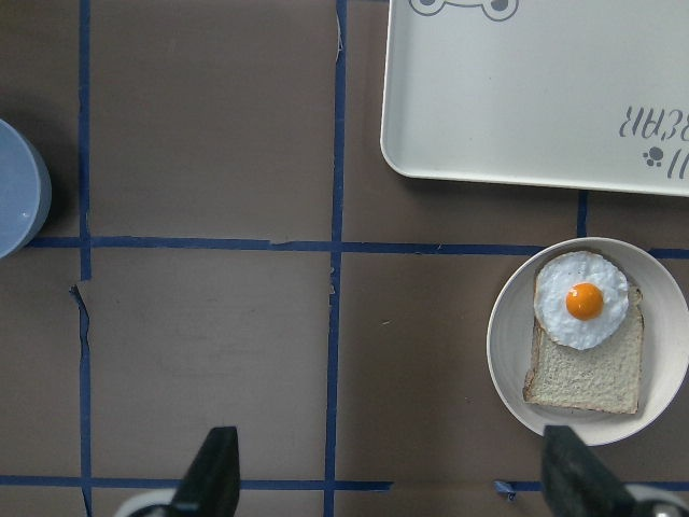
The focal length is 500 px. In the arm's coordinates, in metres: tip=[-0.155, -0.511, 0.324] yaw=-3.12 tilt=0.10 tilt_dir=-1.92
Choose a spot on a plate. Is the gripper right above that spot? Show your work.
Plate: pixel (506, 357)
Where the gripper would land: (350, 314)
Error right in the image ≈ 0.149 m
Error up in the image ≈ -0.043 m
Image right, in the arm's axes = (cos(yaw), sin(yaw)) = (cos(-3.12), sin(-3.12)) = (-1.000, -0.022)
Image up, in the arm's axes = (-sin(yaw), cos(yaw)) = (0.022, -1.000)
Move = error right · image right + error up · image up = 0.149 · (-1.000, -0.022) + (-0.043) · (0.022, -1.000) = (-0.150, 0.040) m
New position = tip + move = (-0.155, -0.511) + (-0.150, 0.040) = (-0.305, -0.471) m
Length of the move = √((-0.150)² + 0.040²) = 0.155 m
Lined up (within 0.02 m)? 0.155 ≥ 0.02, so no
